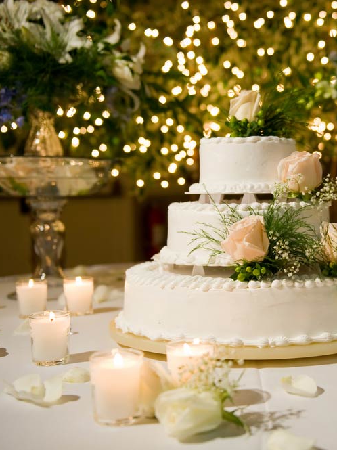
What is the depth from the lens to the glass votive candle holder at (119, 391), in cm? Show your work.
Edges: (116, 348), (116, 425)
True size across the view ≈ 7.7 cm
Size in the image = 425 - 348 = 77 px
Focal length ≈ 840 px
Depth = focal length × true size / size in the image = 840 × 7.7 / 77 = 84.0 cm
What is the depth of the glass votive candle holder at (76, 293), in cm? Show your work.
Edges: (78, 276), (78, 315)
True size across the view ≈ 6.1 cm
Size in the image = 315 - 276 = 39 px
Depth = focal length × true size / size in the image = 840 × 6.1 / 39 = 131.4 cm
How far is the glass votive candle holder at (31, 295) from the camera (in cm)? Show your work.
Edges: (23, 279), (23, 318)
True size across the view ≈ 5.9 cm
Size in the image = 318 - 279 = 39 px
Depth = focal length × true size / size in the image = 840 × 5.9 / 39 = 127.1 cm
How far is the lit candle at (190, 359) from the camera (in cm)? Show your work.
Edges: (166, 355), (214, 355)
True size across the view ≈ 5.3 cm
Size in the image = 214 - 166 = 48 px
Depth = focal length × true size / size in the image = 840 × 5.3 / 48 = 92.8 cm
